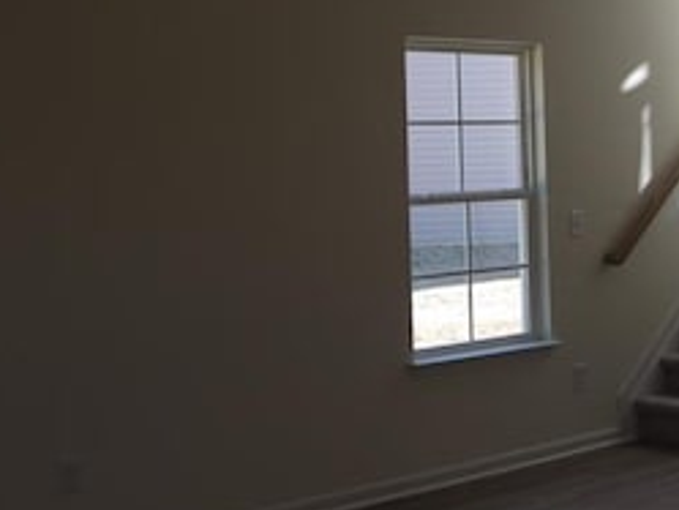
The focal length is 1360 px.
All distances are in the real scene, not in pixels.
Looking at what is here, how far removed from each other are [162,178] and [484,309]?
1673mm

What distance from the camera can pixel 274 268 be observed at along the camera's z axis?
16.3 feet

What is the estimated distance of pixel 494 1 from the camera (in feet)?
18.3

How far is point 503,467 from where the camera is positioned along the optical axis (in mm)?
5699

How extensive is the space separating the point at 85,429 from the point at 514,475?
6.28 feet

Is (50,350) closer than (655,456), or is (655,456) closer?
(50,350)

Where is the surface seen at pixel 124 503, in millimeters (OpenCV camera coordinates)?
(-705, 816, 4650)

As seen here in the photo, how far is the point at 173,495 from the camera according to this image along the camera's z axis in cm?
477

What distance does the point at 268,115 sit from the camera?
4915 millimetres

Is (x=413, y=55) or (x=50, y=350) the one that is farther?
(x=413, y=55)

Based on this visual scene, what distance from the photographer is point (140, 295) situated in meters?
4.64

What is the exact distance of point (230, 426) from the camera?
16.0 ft

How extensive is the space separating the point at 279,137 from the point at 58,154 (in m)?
0.85

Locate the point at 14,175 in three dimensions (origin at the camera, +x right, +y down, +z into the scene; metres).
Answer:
(-1.01, -0.25, 4.36)

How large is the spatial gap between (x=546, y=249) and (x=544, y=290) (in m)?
0.18

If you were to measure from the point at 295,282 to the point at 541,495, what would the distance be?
129 cm

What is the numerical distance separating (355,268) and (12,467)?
4.79 ft

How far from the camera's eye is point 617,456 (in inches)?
231

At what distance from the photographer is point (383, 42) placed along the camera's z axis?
17.1 feet

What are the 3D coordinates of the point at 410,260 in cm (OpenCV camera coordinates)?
(28, 2, 536)
